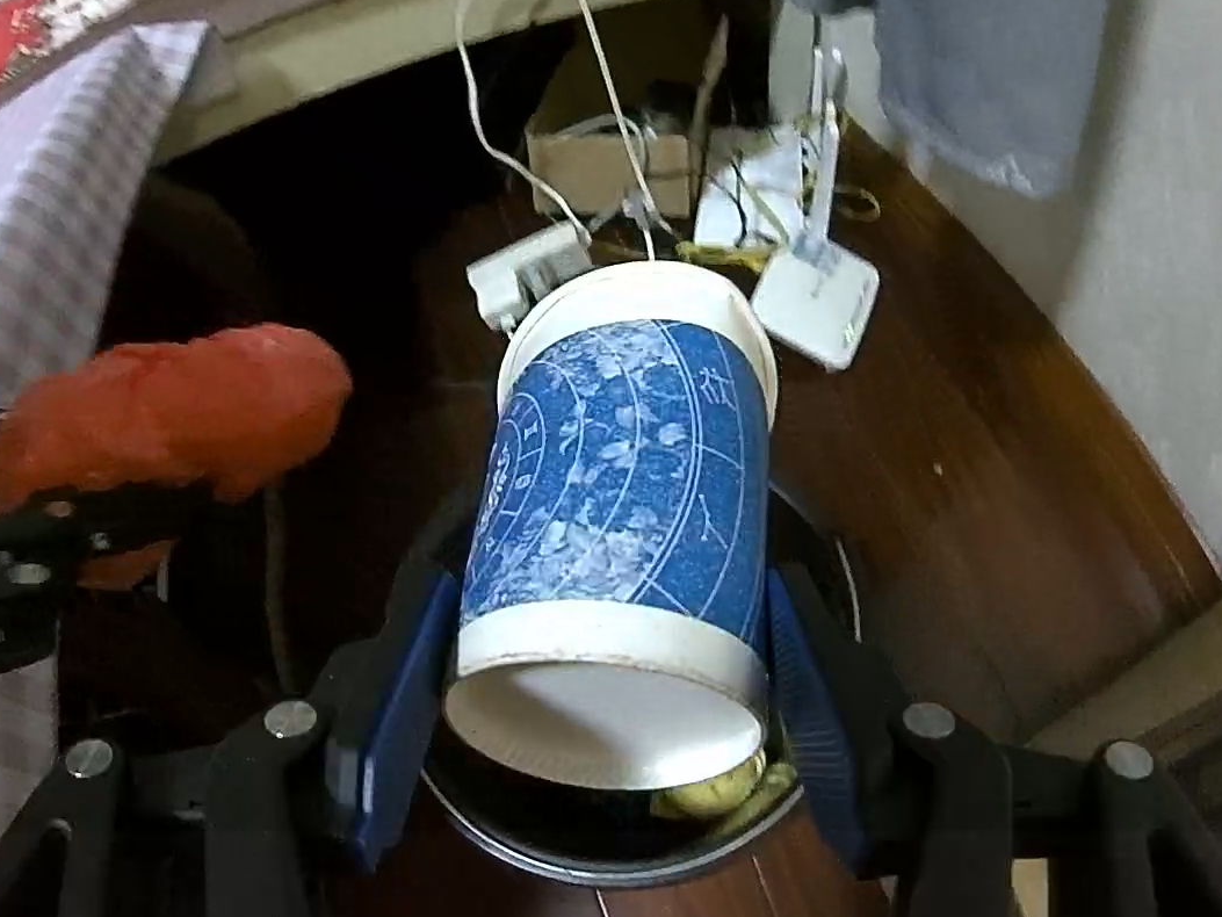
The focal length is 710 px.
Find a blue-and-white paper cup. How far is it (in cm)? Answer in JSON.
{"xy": [612, 593], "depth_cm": 9.4}
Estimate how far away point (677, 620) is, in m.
0.093
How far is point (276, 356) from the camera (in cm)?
17.0
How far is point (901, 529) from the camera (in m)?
0.585
